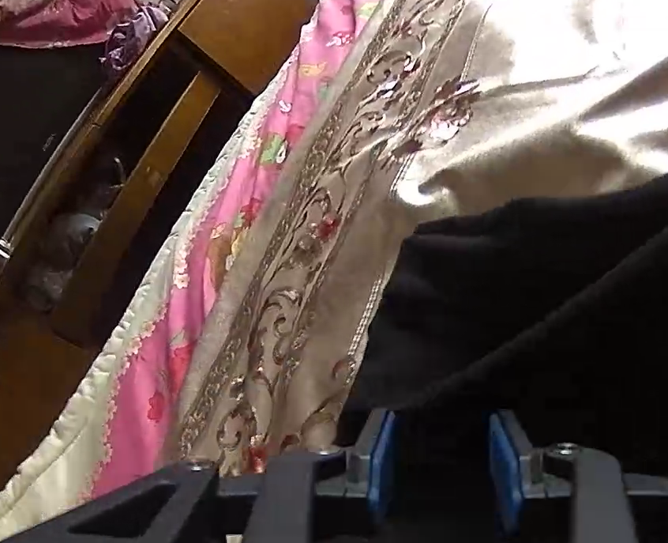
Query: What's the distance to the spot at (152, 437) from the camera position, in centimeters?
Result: Roughly 49.7 cm.
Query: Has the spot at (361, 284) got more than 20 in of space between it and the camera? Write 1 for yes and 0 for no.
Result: 0
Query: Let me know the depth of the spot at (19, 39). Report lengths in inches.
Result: The depth is 50.0 in.
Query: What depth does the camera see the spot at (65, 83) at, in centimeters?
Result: The depth is 134.6 cm.
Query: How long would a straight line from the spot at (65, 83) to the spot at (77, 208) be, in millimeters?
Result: Around 457 mm.
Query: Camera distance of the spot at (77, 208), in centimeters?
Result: I'd say 111.0 cm.
